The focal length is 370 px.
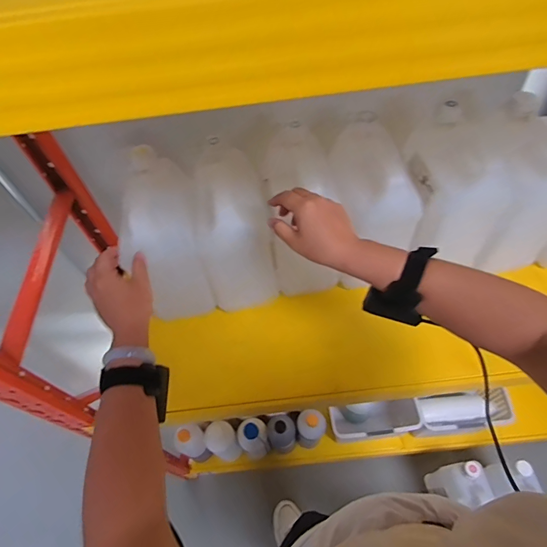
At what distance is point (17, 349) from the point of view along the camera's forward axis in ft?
1.643

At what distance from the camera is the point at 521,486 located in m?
1.021

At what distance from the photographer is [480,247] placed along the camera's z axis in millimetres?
687

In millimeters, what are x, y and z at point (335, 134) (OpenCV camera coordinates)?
(112, -250, 663)

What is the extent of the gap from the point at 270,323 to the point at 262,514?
1.120 metres

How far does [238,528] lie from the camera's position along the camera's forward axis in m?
1.402

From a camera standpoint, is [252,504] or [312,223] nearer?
[312,223]

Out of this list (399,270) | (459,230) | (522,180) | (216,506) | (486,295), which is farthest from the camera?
(216,506)

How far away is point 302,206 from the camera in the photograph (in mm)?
432

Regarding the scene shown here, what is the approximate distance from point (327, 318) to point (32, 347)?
0.965 metres

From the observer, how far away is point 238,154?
64.2 centimetres

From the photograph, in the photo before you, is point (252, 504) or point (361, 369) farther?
point (252, 504)

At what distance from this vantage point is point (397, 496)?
46.2cm

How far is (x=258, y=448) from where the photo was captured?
1115 mm

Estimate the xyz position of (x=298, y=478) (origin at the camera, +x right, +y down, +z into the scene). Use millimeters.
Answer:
(105, 858, 1537)

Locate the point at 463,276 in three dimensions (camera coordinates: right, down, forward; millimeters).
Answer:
(199, 3, 386)

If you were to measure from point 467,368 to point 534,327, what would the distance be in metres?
0.327

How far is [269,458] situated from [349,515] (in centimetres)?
78.8

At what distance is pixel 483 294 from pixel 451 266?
0.046m

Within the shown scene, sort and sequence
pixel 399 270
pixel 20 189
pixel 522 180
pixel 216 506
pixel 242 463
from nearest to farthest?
pixel 399 270 < pixel 522 180 < pixel 20 189 < pixel 242 463 < pixel 216 506

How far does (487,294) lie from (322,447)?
1.020m

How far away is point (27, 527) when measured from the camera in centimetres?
117.2

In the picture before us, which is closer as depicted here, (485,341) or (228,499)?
(485,341)
